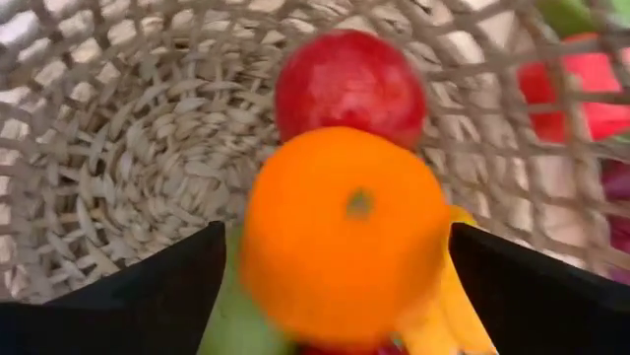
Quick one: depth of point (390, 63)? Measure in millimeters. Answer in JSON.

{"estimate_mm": 148}

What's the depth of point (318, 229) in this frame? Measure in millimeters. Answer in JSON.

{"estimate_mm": 101}

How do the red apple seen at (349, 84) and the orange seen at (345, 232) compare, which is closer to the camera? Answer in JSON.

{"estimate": "orange"}

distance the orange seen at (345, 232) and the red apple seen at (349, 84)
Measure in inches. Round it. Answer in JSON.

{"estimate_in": 3}

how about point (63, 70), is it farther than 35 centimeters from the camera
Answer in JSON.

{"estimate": false}

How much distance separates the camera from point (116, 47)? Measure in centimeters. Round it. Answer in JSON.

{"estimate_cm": 21}

